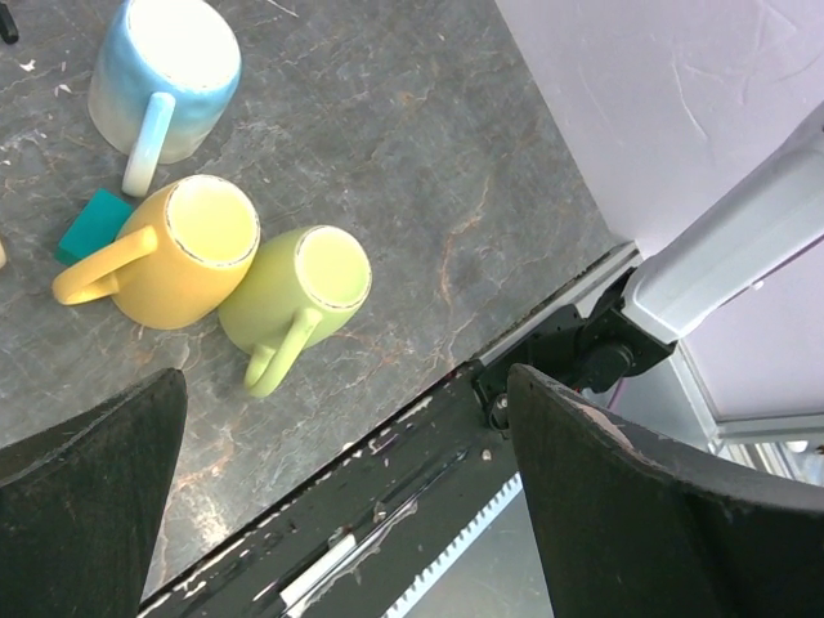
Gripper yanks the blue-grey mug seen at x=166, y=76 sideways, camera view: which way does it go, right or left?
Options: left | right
right
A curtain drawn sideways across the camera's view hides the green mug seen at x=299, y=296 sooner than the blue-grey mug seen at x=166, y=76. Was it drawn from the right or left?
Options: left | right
right
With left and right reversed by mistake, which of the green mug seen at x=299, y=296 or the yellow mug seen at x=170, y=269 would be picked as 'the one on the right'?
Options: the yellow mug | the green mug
the yellow mug
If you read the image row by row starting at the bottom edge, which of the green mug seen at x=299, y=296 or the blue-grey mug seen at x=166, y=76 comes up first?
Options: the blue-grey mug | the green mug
the green mug
